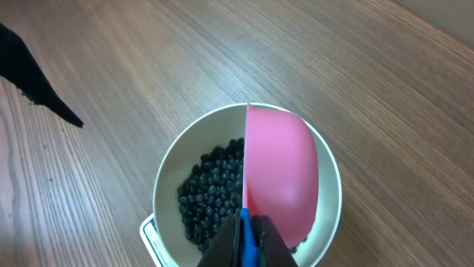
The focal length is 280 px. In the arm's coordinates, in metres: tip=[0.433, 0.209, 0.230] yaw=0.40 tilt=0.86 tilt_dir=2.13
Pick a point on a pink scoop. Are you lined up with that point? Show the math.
Pink scoop: at (281, 160)
Going straight down, the gripper lands at: (286, 243)
Gap right in the picture: about 0.010 m
Gap up in the picture: about 0.029 m
Picture right, in the arm's axes = (cos(yaw), sin(yaw)) = (cos(0.40), sin(0.40)) = (0.921, 0.389)
Picture up, in the arm's axes = (-sin(yaw), cos(yaw)) = (-0.389, 0.921)
Move = gap right * picture right + gap up * picture up = 0.010 * (0.921, 0.389) + 0.029 * (-0.389, 0.921) = (-0.002, 0.031) m
New position = tip + move = (0.433, 0.209) + (-0.002, 0.031) = (0.431, 0.240) m
Distance to move = sqrt((-0.002)^2 + 0.031^2) = 0.031 m
Lined up (within 0.02 m)? 0.031 >= 0.02, so no
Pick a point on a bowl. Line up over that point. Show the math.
Bowl: at (218, 127)
Going straight down, the gripper lands at: (286, 243)
Gap right in the picture: about -0.063 m
Gap up in the picture: about 0.112 m
Picture right, in the arm's axes = (cos(yaw), sin(yaw)) = (cos(0.40), sin(0.40)) = (0.921, 0.389)
Picture up, in the arm's axes = (-sin(yaw), cos(yaw)) = (-0.389, 0.921)
Move = gap right * picture right + gap up * picture up = -0.063 * (0.921, 0.389) + 0.112 * (-0.389, 0.921) = (-0.102, 0.079) m
New position = tip + move = (0.433, 0.209) + (-0.102, 0.079) = (0.331, 0.288) m
Distance to move = sqrt((-0.102)^2 + 0.079^2) = 0.129 m
Lined up before moving (within 0.02 m)? 0.129 >= 0.02, so no
